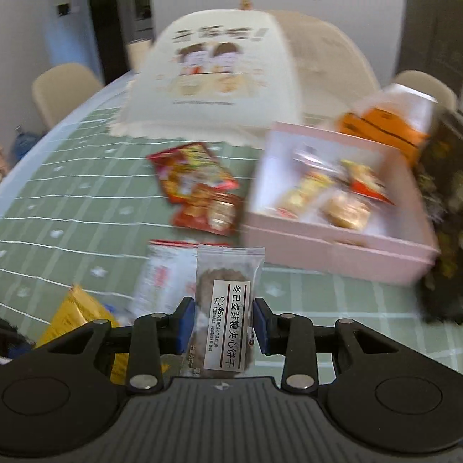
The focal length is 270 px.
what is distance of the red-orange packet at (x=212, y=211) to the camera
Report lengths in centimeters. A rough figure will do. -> 31
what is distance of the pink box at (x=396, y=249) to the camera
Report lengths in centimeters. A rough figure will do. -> 21
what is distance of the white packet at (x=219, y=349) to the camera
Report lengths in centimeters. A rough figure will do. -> 13
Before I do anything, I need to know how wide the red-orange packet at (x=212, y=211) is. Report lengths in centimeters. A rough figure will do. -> 7
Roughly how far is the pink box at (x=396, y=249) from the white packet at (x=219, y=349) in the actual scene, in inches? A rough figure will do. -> 8
